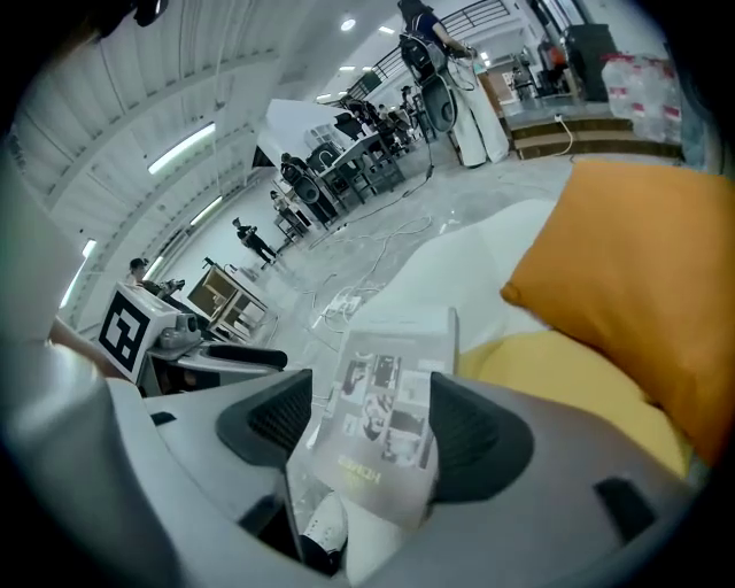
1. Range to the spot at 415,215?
Approx. 1.13 meters.
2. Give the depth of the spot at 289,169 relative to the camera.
Approx. 2.16 meters.
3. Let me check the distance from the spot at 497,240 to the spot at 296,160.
Approx. 3.14 meters.
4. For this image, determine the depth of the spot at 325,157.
Approx. 2.56 meters.
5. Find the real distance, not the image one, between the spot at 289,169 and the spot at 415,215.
Approx. 2.25 meters.
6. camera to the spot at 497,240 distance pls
Approx. 0.30 meters.
